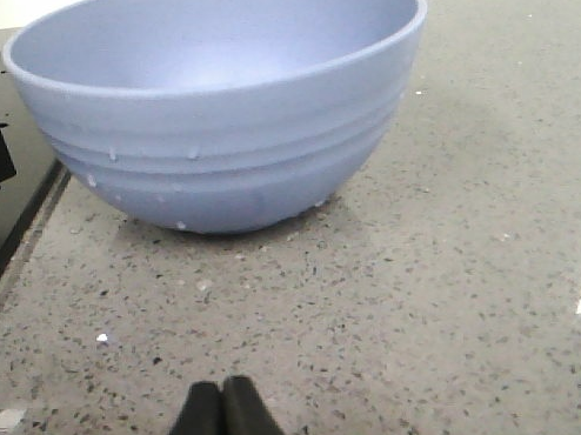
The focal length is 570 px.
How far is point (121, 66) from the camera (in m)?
0.27
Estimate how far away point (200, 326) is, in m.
0.19
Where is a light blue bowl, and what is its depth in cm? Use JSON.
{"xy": [209, 113], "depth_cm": 15.6}
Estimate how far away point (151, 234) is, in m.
0.23
